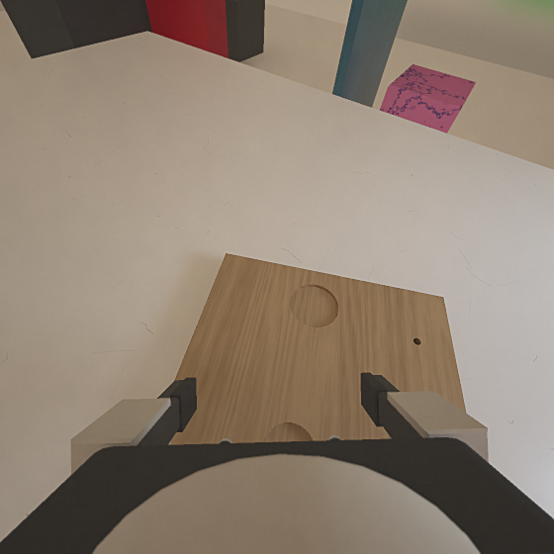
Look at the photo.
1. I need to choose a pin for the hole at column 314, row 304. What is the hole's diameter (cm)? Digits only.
4.2
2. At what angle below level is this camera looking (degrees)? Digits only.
54
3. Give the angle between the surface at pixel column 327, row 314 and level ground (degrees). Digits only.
0
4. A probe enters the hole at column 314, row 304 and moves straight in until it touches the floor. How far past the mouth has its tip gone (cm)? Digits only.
0.4
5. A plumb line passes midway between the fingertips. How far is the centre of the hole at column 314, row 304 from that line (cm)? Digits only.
8.6
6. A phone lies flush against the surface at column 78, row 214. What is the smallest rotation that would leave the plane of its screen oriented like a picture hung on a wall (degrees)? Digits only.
90
